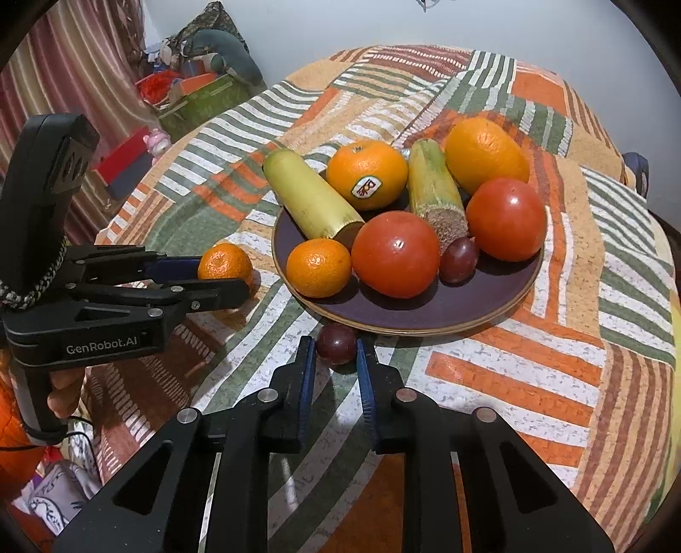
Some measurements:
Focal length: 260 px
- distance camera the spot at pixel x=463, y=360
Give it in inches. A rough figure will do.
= 5
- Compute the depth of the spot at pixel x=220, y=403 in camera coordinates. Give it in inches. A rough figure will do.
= 5
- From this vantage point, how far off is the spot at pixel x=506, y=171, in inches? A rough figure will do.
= 5
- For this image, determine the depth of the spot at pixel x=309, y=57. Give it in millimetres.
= 1021
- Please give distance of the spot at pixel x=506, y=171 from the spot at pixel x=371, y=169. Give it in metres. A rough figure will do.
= 0.09
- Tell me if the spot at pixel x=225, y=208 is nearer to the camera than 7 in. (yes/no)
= no
